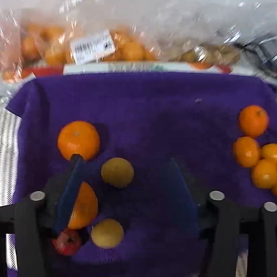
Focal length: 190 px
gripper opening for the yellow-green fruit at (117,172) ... 29 millimeters
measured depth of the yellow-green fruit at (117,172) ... 157 millimeters
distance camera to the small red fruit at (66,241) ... 118 millimeters
